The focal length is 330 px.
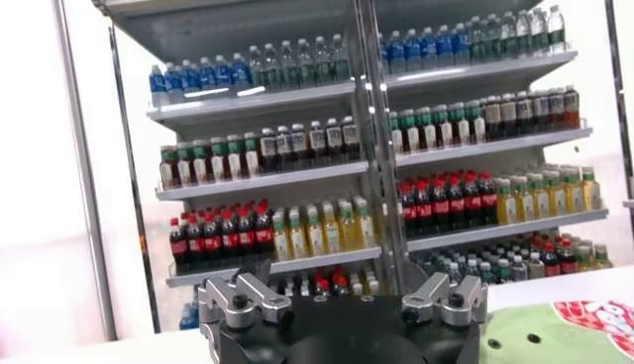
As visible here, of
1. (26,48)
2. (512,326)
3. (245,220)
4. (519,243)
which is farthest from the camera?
(26,48)

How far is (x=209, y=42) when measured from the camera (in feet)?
5.050

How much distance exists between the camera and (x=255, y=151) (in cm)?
136.8

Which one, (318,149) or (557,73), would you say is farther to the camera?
(557,73)

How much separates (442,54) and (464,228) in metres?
0.760

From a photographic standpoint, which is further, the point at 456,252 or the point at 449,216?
the point at 456,252

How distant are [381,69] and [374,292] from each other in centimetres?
89.2

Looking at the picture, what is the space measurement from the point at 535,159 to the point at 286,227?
1375 mm

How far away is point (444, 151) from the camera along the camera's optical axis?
4.450ft

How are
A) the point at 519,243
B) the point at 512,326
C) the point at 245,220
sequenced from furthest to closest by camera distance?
the point at 519,243, the point at 245,220, the point at 512,326

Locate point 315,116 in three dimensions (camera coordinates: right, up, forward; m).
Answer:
(-0.009, 0.355, 1.636)

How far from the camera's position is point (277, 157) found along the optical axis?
1382mm

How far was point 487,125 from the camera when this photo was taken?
1.410 meters

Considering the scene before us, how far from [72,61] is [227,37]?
1083mm

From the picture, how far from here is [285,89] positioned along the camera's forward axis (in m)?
1.408

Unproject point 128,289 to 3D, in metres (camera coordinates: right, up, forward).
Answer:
(-1.117, -0.603, 1.916)

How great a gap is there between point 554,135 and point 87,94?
2.447 m

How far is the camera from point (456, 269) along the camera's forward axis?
135.3cm

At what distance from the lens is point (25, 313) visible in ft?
6.290

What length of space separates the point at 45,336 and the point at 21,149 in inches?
43.72

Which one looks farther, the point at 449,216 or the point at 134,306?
the point at 134,306

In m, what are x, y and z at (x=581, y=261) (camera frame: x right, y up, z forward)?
(1.124, -0.316, 1.373)

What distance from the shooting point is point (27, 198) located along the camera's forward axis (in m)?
1.893
